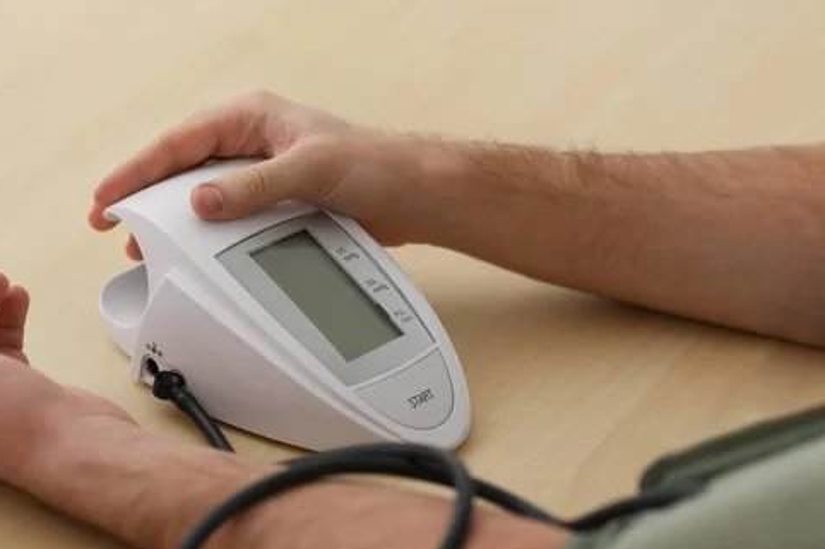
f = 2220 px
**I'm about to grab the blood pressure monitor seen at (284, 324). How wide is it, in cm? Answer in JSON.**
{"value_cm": 9.1}

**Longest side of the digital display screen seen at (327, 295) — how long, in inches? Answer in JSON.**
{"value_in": 2.3}

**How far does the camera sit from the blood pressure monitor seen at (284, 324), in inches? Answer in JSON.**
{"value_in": 33.8}

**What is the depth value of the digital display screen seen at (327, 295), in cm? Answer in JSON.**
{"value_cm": 87.9}

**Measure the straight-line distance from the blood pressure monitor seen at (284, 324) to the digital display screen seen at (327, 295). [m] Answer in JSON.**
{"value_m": 0.029}

